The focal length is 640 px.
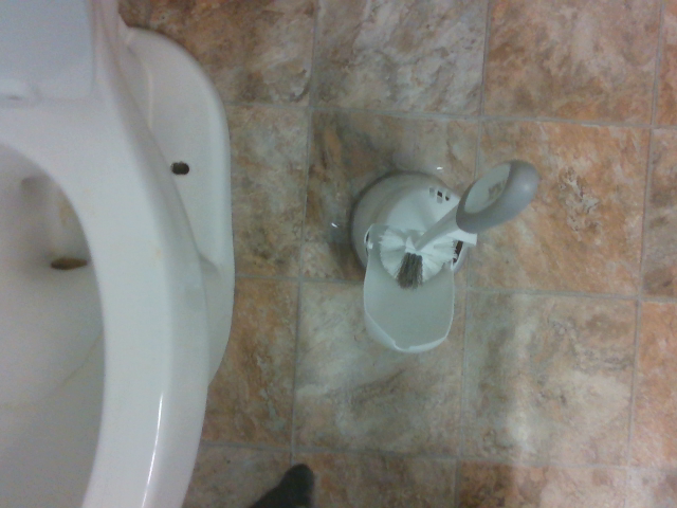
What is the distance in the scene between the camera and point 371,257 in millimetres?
652

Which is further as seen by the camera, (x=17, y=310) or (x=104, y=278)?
(x=17, y=310)

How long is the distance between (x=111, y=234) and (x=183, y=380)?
0.10 metres

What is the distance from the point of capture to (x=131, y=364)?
1.222 ft

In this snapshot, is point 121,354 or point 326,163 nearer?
point 121,354

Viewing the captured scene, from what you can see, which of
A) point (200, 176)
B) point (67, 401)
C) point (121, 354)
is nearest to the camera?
point (121, 354)

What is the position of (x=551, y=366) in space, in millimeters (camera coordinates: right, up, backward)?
(243, -136, -740)

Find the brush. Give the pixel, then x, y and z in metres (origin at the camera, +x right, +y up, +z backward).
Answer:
(502, 198), at (0.087, 0.026, -0.341)

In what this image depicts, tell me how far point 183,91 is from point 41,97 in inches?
15.81

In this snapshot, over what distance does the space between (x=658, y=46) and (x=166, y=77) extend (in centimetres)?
55.4

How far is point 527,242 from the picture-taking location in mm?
739

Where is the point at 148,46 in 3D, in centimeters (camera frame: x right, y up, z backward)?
(-21.3, 22.5, -72.2)

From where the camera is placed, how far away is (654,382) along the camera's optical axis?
0.74 metres

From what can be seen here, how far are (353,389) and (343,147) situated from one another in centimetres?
28.1

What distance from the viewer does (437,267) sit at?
2.174 feet

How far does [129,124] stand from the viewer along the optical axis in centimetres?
38.7

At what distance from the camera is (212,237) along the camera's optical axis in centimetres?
72.4

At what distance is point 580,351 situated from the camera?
74.0 cm
